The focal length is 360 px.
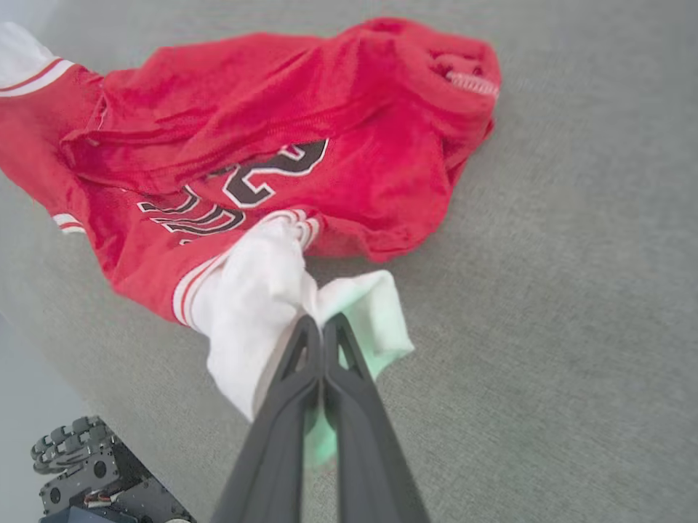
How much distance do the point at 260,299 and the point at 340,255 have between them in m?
0.095

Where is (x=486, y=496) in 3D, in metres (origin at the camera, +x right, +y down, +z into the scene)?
(0.071, 0.121, 0.192)

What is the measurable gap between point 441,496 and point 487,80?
220mm

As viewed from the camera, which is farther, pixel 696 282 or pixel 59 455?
pixel 59 455

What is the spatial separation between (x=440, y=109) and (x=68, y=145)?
0.256m

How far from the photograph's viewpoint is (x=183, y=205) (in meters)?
0.233

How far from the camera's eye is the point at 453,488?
0.197 meters

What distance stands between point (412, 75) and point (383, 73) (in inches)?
0.62

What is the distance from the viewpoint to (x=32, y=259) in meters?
0.322

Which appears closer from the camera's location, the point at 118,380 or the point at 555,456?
the point at 555,456

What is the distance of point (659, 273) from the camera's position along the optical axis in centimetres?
19.3

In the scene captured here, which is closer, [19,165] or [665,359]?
[665,359]

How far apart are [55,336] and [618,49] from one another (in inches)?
19.02

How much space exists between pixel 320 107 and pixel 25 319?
352 millimetres

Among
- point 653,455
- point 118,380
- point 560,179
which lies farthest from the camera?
point 118,380

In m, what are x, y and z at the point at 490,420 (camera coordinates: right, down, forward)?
(0.073, 0.084, 0.196)

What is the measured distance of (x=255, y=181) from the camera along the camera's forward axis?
0.224 metres

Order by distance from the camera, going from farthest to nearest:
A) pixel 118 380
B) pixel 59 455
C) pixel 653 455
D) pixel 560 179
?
pixel 59 455
pixel 118 380
pixel 560 179
pixel 653 455

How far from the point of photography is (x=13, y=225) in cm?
33.6

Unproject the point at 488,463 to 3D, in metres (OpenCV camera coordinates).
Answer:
(0.072, 0.105, 0.194)

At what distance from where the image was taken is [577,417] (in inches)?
7.40

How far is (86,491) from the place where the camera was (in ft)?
1.436

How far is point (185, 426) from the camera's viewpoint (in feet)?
0.815
